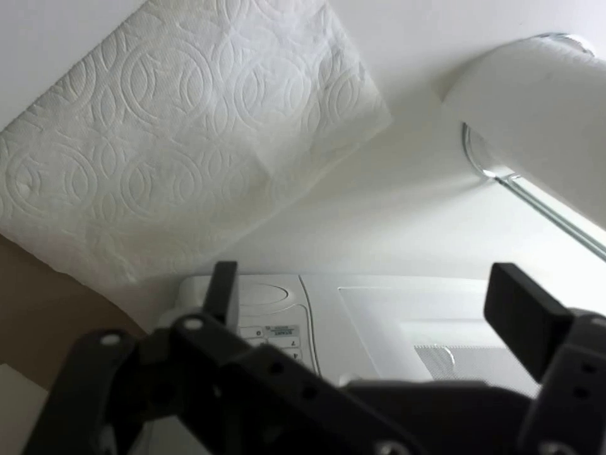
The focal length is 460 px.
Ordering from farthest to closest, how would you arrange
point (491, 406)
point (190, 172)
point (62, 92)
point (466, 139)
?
1. point (466, 139)
2. point (190, 172)
3. point (62, 92)
4. point (491, 406)

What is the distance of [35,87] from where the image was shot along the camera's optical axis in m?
0.284

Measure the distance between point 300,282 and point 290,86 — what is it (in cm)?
15.8

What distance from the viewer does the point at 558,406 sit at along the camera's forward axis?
0.269ft

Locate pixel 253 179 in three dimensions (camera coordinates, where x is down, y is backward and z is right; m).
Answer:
(-0.037, -0.361, -0.039)

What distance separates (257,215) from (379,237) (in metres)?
0.119

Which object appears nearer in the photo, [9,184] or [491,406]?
[491,406]

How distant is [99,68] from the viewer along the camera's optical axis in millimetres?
289

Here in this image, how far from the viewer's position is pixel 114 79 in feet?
0.968

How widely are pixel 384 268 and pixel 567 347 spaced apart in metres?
0.350

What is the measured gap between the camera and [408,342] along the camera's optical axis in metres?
0.370

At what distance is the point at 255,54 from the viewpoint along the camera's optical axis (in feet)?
1.027

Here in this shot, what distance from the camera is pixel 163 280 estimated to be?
38.7cm

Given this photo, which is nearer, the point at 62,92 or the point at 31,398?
the point at 62,92

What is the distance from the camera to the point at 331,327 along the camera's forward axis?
1.141 ft

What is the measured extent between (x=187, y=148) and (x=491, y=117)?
0.717 ft

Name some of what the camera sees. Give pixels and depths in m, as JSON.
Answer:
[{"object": "white embossed paper towel", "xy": [169, 126], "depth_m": 0.321}, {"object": "roll", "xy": [573, 126], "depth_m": 0.297}]

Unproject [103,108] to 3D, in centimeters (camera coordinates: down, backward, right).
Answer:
(-8.0, -30.2, -13.4)
